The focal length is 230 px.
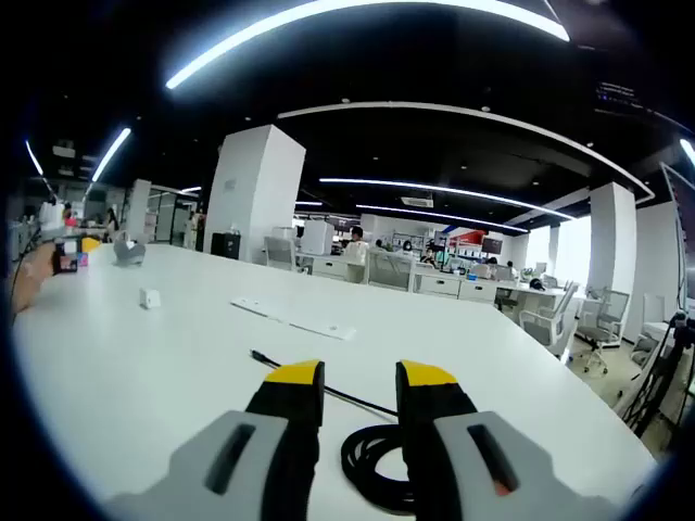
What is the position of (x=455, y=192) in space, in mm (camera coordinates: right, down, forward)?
(2205, -1606, 4672)

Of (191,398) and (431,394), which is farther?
(191,398)

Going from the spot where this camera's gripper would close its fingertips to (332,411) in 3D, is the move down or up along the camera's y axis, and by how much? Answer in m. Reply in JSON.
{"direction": "down", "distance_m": 0.097}

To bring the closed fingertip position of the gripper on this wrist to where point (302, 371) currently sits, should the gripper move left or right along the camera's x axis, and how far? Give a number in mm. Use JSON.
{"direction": "left", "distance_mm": 35}

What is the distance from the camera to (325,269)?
8.332 feet

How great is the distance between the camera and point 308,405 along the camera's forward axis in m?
0.068

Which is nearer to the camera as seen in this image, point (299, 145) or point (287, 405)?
point (287, 405)

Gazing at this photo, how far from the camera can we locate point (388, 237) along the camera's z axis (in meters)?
5.106

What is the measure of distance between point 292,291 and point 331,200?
4725mm

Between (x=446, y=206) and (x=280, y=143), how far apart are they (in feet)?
12.758

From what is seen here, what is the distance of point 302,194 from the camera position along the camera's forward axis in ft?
17.133

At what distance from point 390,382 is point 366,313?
325 mm

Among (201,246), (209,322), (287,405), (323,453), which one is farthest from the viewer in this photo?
(201,246)

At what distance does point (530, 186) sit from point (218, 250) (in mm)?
5566

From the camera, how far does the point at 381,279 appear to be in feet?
6.763

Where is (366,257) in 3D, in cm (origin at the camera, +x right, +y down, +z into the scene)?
(7.9, -5.4, 205.6)

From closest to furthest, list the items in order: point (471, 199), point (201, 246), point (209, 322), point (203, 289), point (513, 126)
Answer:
point (209, 322) < point (203, 289) < point (513, 126) < point (201, 246) < point (471, 199)

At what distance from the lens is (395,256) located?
1.936m

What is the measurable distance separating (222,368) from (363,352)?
22.2cm

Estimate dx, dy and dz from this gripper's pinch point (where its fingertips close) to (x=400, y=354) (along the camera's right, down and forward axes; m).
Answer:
(0.061, 0.098, 0.236)

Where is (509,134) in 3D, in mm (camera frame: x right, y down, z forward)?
(2072, -1770, 2240)

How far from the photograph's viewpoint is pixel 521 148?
2427 mm

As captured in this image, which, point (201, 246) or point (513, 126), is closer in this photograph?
point (513, 126)

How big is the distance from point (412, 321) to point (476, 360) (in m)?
0.234

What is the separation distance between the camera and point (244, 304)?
19.13 inches

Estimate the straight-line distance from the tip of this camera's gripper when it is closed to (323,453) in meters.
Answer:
0.110

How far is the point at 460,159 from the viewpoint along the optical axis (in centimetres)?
336.4
